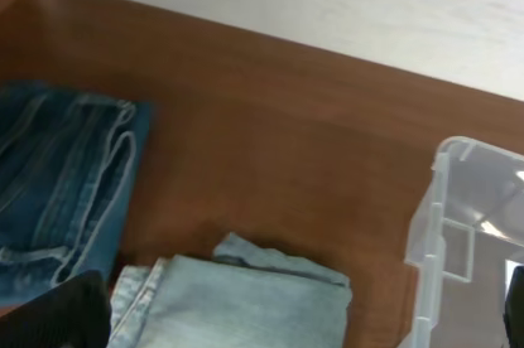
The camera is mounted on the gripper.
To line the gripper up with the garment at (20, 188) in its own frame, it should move 28.8 cm to the left and 14.3 cm down.
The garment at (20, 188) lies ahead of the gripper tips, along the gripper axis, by 27.2 cm.
